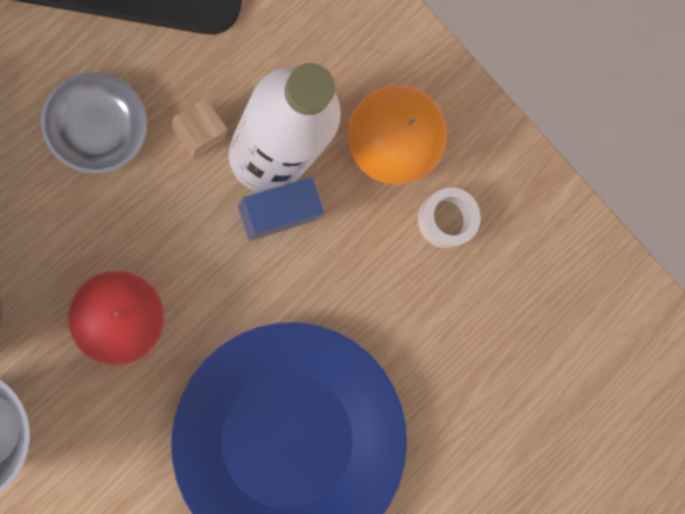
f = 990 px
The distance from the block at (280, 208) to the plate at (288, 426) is 17.0 centimeters.
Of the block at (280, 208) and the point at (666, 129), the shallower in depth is the block at (280, 208).
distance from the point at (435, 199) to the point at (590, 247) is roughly 14.8 centimeters
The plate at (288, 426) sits 76.8 centimeters from the camera.
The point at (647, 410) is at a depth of 84.0 centimeters.
